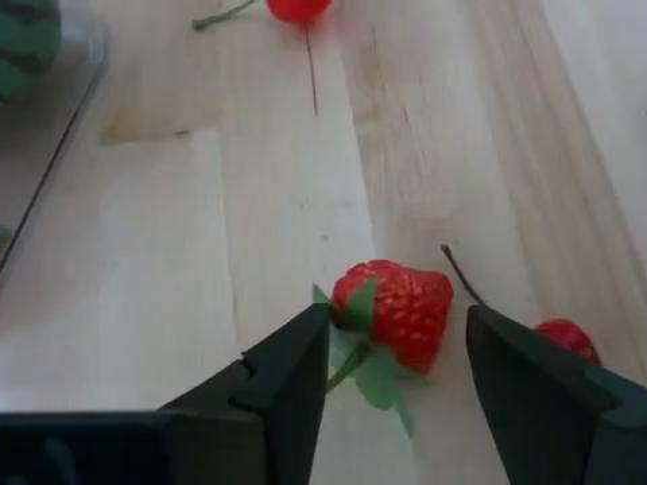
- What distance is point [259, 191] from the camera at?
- 14.5 centimetres
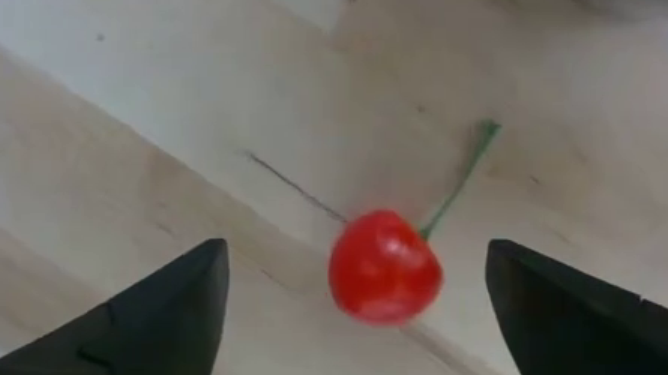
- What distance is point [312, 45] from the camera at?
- 11.6 centimetres
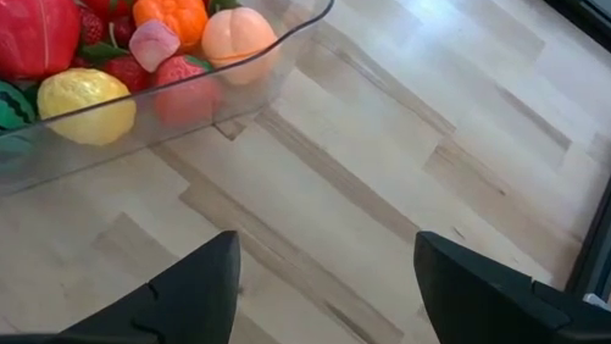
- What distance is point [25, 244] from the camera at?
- 24.2 centimetres
